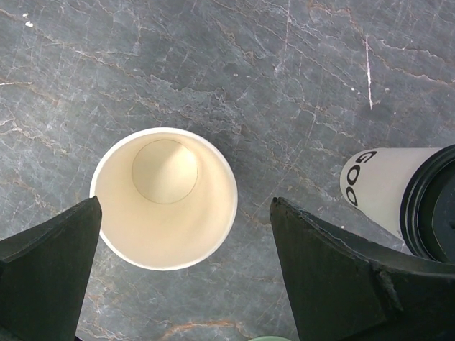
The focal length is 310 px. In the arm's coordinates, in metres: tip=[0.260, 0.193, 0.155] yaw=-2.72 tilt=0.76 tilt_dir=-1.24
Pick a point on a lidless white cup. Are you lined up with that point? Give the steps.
Lidless white cup: pixel (163, 185)
Where the gripper would land if lowered vertically: (173, 167)
Offset right in the picture: about -0.010 m
Offset up in the picture: about -0.018 m
Picture right, in the arm's axes = (cos(yaw), sin(yaw)) = (cos(-2.72), sin(-2.72)) = (-0.912, -0.409)
Picture up, in the arm's axes = (-sin(yaw), cos(yaw)) = (0.409, -0.912)
Move = offset right * picture right + offset up * picture up = -0.010 * (-0.912, -0.409) + (-0.018) * (0.409, -0.912) = (0.002, 0.021) m
Goal = tip + move = (0.260, 0.193) + (0.002, 0.021) = (0.262, 0.214) m
Length of the move = sqrt(0.002^2 + 0.021^2) = 0.021 m
Lined up (within 0.02 m)? 0.021 >= 0.02, so no
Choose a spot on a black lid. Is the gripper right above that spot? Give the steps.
Black lid: pixel (446, 220)
Where the gripper would land if lowered vertically: (173, 167)
Offset right in the picture: about 0.167 m
Offset up in the picture: about -0.021 m
Picture right, in the arm's axes = (cos(yaw), sin(yaw)) = (cos(-2.72), sin(-2.72)) = (-0.912, -0.409)
Picture up, in the arm's axes = (-sin(yaw), cos(yaw)) = (0.409, -0.912)
Move = offset right * picture right + offset up * picture up = 0.167 * (-0.912, -0.409) + (-0.021) * (0.409, -0.912) = (-0.161, -0.049) m
Goal = tip + move = (0.260, 0.193) + (-0.161, -0.049) = (0.099, 0.144) m
Length of the move = sqrt((-0.161)^2 + (-0.049)^2) = 0.168 m
Lined up (within 0.02 m)? 0.168 >= 0.02, so no
